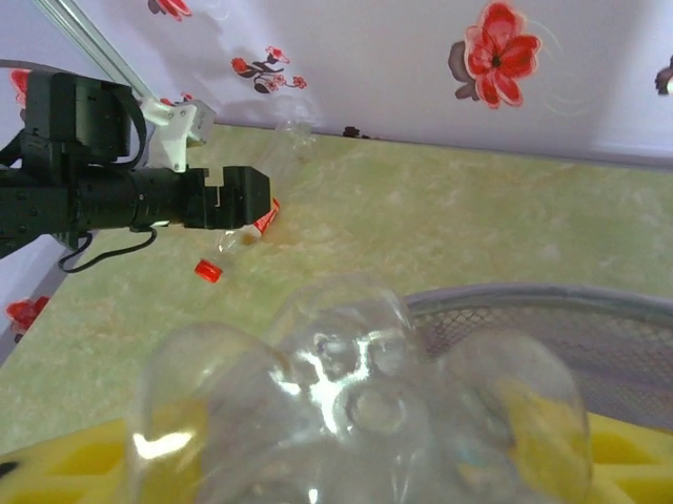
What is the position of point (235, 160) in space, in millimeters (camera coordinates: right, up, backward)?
(-163, 145, -638)

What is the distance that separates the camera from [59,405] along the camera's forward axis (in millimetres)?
512

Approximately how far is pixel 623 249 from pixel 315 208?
34.1cm

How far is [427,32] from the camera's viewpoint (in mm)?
413

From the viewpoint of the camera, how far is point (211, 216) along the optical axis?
40.8cm

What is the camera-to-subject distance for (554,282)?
0.405 metres

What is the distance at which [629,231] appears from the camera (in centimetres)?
39.4

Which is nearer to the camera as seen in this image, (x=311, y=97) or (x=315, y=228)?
(x=315, y=228)

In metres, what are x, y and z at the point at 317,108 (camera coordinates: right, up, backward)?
(-0.032, 0.206, -0.585)

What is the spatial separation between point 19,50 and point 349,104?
0.478 meters

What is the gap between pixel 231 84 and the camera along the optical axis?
61.4cm

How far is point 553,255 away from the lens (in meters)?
0.407

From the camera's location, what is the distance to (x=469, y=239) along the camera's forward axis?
1.458ft

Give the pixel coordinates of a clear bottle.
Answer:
(357, 408)

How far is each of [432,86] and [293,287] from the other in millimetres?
283

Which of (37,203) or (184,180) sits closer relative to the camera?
(37,203)

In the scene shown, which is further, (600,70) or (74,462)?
(600,70)

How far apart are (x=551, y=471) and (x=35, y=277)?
0.797m
